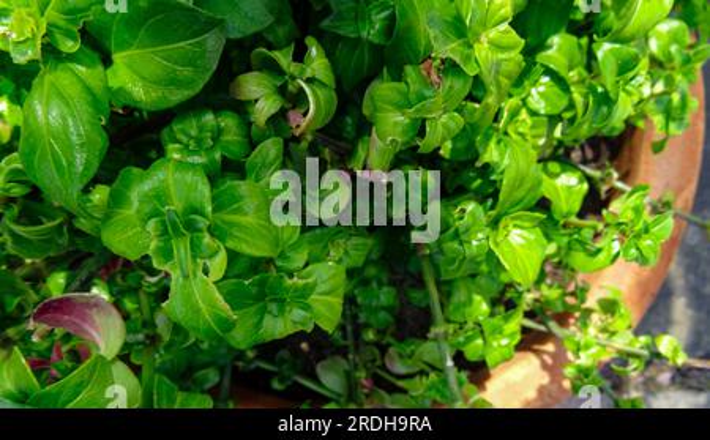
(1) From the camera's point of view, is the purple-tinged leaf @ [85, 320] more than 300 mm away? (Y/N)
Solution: Y
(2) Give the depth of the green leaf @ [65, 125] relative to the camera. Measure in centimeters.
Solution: Estimated at 44.9 cm.
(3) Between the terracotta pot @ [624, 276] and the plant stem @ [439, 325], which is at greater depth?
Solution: the terracotta pot
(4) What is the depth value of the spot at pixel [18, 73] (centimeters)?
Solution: Estimated at 47.9 cm.
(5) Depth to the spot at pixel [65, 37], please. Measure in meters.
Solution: I'd say 0.450 m.
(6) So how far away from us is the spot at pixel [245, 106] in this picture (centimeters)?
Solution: Roughly 52.0 cm.
